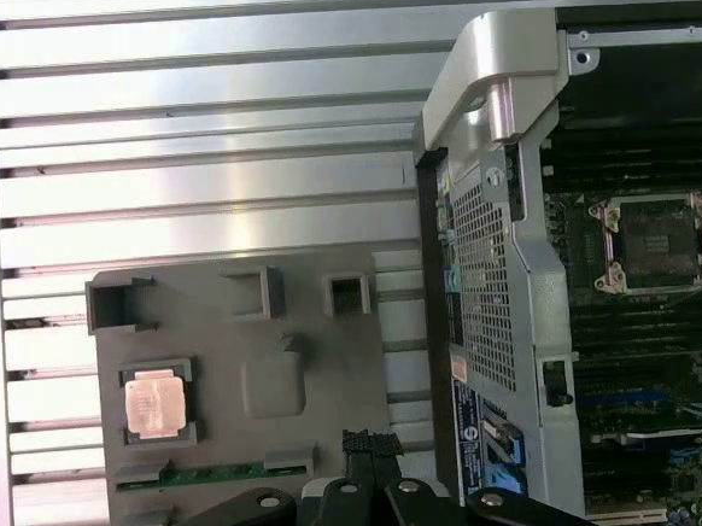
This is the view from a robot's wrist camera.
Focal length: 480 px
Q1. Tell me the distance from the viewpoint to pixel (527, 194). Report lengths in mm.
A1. Approximately 227 millimetres.

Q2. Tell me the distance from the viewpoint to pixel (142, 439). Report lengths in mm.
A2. Approximately 344 millimetres.

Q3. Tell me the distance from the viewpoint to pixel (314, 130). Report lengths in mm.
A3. Approximately 381 millimetres.

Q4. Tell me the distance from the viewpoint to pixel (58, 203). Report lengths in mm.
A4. Approximately 369 millimetres.

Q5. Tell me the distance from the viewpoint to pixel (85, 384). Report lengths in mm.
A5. Approximately 361 millimetres.

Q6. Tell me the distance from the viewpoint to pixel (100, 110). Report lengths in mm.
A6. Approximately 374 millimetres.

